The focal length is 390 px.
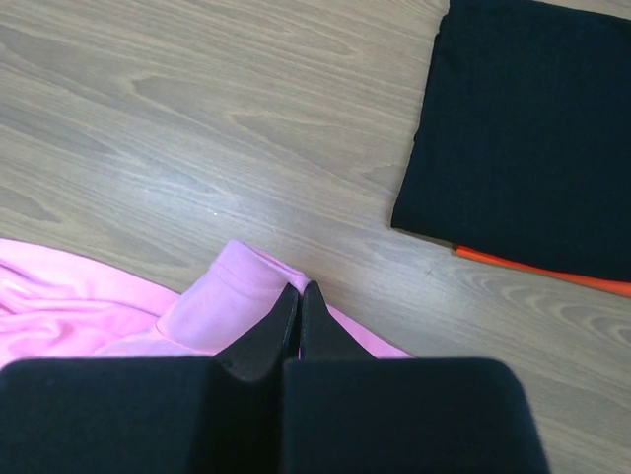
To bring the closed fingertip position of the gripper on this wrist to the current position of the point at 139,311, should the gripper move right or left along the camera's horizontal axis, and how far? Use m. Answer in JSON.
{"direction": "left", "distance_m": 0.155}

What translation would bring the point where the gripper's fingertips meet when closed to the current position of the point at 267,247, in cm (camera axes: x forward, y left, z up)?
(20.5, 4.0, 1.3)

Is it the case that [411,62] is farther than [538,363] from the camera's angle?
Yes

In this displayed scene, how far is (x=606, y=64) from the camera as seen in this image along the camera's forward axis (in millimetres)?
313

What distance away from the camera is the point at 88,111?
377 mm

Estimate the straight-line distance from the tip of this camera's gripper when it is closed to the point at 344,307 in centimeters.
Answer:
20.2

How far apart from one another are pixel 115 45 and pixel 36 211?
0.589 feet

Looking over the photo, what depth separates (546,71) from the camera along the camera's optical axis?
0.318 metres

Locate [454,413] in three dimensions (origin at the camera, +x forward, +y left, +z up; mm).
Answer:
(31, -11, -14)

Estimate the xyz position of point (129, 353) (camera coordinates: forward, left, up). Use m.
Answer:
(0.341, 0.166, -0.100)

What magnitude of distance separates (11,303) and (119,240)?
118 mm

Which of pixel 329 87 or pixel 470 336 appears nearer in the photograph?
pixel 470 336

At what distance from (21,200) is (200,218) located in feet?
0.594

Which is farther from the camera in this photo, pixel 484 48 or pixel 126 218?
pixel 126 218

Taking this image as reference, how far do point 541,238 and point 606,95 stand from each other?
129mm

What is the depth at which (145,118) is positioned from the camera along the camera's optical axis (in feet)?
1.223

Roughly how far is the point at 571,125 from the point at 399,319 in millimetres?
211

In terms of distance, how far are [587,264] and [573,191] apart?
58 mm

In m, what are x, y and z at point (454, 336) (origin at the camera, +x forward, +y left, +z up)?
(0.337, -0.118, -0.083)

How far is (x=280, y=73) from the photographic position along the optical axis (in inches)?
14.46

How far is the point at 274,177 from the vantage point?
14.14 inches

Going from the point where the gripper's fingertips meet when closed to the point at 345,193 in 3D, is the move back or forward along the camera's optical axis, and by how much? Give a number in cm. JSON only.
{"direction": "forward", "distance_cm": 20.4}

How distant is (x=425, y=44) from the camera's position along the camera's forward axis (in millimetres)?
360

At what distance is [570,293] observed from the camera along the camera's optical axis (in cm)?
33.3

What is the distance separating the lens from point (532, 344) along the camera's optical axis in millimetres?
332
